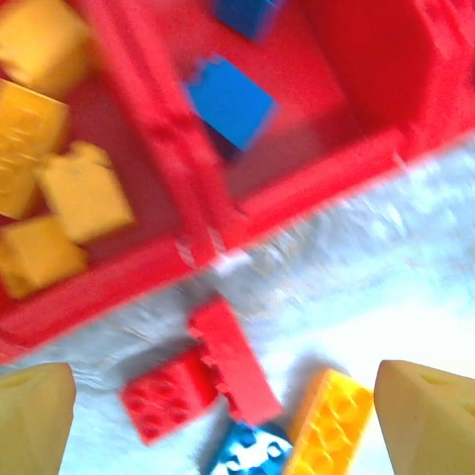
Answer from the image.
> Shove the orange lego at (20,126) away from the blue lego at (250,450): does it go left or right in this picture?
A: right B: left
B: left
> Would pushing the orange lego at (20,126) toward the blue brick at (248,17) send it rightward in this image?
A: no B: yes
B: yes
